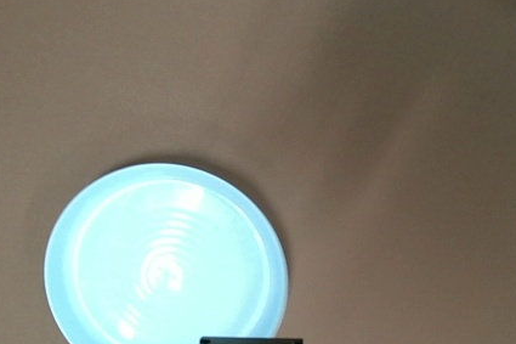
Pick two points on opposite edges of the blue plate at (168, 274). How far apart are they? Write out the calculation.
Actual size ≈ 18.5 cm
Edges: (54, 319), (266, 219)
Size in pixels = sqrt((266 - 54)^2 + (319 - 219)^2) = 234 px
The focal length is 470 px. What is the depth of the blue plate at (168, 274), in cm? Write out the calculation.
Distance = focal length * actual size / size in pixels = 470 * 18.5 / 234 = 37.2 cm
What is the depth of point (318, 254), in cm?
37.4
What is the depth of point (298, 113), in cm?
35.1
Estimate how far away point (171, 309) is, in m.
0.376
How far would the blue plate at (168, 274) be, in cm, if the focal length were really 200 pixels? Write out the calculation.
Distance = focal length * actual size / size in pixels = 200 * 18.5 / 234 = 15.8 cm
